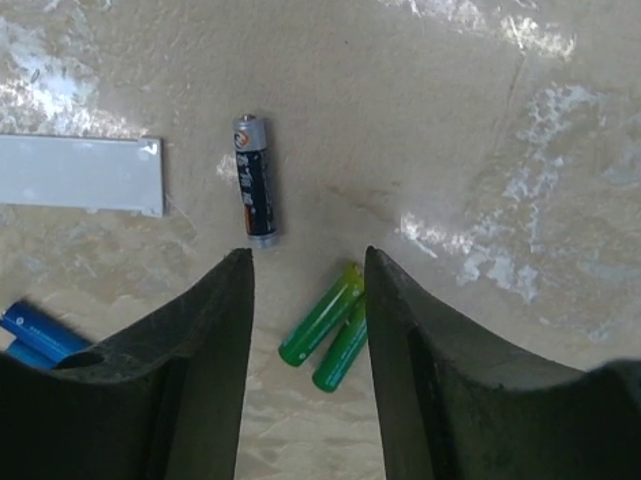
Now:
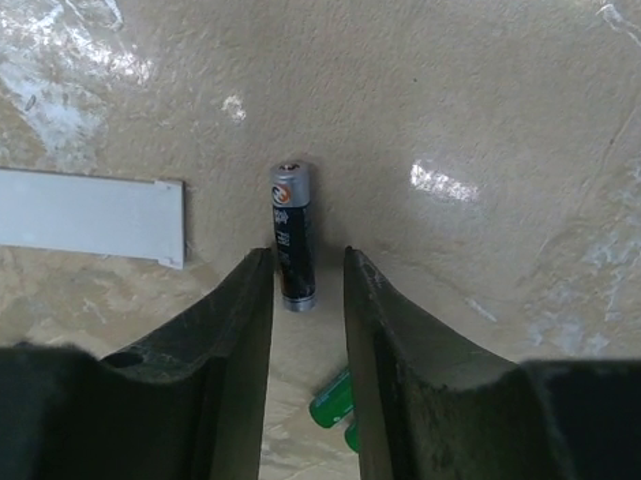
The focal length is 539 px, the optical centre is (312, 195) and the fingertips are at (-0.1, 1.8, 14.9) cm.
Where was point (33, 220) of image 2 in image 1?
[34, 179]
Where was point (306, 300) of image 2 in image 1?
[268, 238]
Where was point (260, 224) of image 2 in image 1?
[226, 173]
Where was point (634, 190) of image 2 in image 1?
[537, 129]
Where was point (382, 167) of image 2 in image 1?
[326, 118]
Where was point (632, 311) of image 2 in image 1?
[553, 242]
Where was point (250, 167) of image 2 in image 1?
[216, 122]
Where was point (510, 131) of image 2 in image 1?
[428, 82]
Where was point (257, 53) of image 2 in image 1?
[218, 26]
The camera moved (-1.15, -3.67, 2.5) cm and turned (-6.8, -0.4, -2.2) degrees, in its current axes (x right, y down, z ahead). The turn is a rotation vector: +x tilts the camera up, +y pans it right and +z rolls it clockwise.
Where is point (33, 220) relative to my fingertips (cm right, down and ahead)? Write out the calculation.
Match in image 1: (34, 179)
Lens distortion: small
Corrected for the turn = (34, 179) rotated by (6.8, 0.4, 2.2) degrees = (38, 104)
Shift in y = 104 - 220 = -116 px
Pixels from centre = 104 - 195 = -91 px
Depth = (focal length × move down - pixels from centre × move ahead) / shift = (539 × (-3.67) - (-91) × 2.5) / (-116) = (-1978.13 - (-227.5)) / (-116) = -1750.63 / (-116) = 15.1 cm
Right of the camera = (x - centre x) × depth / focal length = (33 - 312) × 15.1 / 539 = -7.8 cm
Down from the camera = (y - centre y) × depth / focal length = (220 - 195) × 15.1 / 539 = 0.7 cm
Offset = (right, down, depth) - fingertips = (-7.8, 0.7, 15.1) - (-0.1, 1.8, 14.9) = (-7.7, -1.1, 0.2) cm
If I closed now, would that point be between the fingertips? no
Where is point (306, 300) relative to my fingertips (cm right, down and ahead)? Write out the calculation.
Match in image 1: (268, 238)
Lens distortion: small
Corrected for the turn = (268, 238) rotated by (6.8, 0.4, 2.2) degrees = (271, 172)
Shift in y = 172 - 300 = -128 px
Pixels from centre = 172 - 195 = -23 px
Depth = (focal length × move down - pixels from centre × move ahead) / shift = (539 × (-3.67) - (-23) × 2.5) / (-128) = (-1978.13 - (-57.5)) / (-128) = -1920.63 / (-128) = 15.0 cm
Right of the camera = (x - centre x) × depth / focal length = (306 - 312) × 15.0 / 539 = -0.2 cm
Down from the camera = (y - centre y) × depth / focal length = (300 - 195) × 15.0 / 539 = 2.9 cm
Offset = (right, down, depth) - fingertips = (-0.2, 2.9, 15.0) - (-0.1, 1.8, 14.9) = (-0.1, 1.1, 0.1) cm
If I closed now, would that point be between the fingertips? yes
